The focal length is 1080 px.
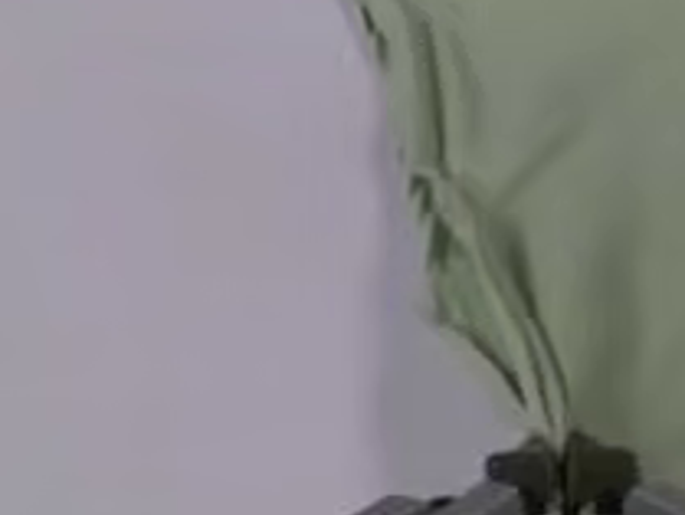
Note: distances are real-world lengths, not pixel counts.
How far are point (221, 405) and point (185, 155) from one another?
12.0 centimetres

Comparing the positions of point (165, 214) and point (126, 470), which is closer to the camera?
point (126, 470)

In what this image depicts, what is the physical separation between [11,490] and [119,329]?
0.060m

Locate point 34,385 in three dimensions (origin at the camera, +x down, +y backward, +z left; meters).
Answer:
(0.040, -0.357, 0.095)

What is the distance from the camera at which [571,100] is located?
0.377 metres

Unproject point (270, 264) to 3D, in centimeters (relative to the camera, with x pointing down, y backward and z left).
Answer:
(0.2, -37.0, 2.3)

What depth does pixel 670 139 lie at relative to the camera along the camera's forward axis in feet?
1.173

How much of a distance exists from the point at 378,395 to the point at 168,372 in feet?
0.226

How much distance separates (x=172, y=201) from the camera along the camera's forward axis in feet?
1.321

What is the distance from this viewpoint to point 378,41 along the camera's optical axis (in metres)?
0.434

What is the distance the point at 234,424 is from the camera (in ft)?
1.078

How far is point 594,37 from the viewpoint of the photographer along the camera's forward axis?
400mm

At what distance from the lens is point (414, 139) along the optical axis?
37.5 cm

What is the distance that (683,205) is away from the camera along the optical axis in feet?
1.105

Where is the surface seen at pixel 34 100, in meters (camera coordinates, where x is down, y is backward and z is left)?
(-0.065, -0.463, 0.125)

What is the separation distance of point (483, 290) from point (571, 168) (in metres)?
0.060

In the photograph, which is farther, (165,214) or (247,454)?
(165,214)

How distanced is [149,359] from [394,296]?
79mm

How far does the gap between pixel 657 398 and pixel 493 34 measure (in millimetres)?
173

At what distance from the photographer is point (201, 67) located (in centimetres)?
45.6
